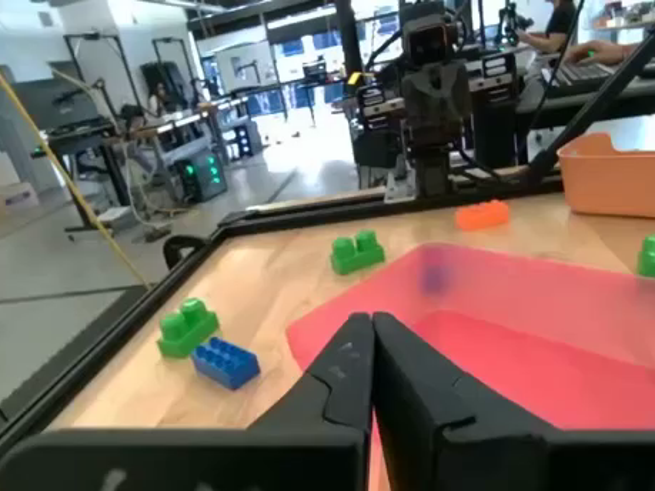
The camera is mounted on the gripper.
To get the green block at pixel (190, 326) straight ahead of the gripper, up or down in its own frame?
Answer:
Down
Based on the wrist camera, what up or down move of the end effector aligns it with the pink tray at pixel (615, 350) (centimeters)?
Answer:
Down 12.3 cm
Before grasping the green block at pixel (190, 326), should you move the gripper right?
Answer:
No
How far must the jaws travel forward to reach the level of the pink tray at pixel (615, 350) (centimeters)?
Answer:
20.1 cm
